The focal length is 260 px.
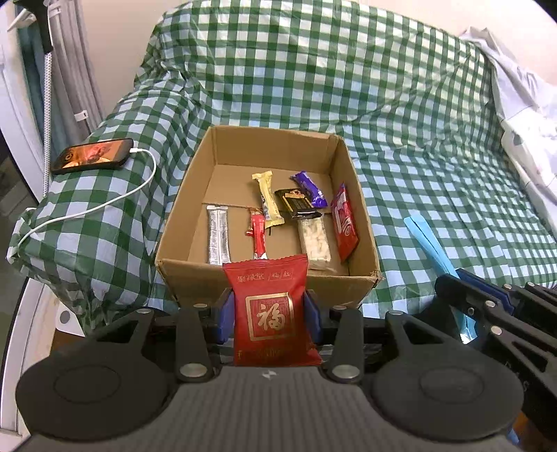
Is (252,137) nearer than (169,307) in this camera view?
No

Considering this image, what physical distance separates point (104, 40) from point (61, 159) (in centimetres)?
74.0

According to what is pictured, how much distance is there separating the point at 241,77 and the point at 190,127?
0.720 ft

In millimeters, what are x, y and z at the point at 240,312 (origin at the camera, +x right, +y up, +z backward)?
(-17, -45, -140)

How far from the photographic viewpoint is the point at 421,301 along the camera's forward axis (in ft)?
1.297

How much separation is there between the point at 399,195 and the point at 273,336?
57.1cm

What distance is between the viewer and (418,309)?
0.387 metres

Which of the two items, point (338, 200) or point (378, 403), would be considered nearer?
point (378, 403)

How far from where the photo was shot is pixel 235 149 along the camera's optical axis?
0.545m

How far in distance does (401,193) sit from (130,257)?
2.001ft

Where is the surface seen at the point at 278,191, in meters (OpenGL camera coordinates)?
(0.014, 0.080, -0.505)

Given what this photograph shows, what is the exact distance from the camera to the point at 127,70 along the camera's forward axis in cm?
76.5

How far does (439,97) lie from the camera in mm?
683

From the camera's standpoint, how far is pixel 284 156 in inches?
21.81

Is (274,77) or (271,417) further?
(274,77)

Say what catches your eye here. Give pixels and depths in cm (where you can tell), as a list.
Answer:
- red snack packet (268,306): 14.2 cm
- white charging cable (104,205)
- open cardboard box (349,167): 45.3 cm
- phone (92,156): 35.8 cm
- blue pouch (432,247)

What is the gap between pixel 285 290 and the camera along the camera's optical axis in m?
0.148

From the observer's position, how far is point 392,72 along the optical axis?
0.650 m
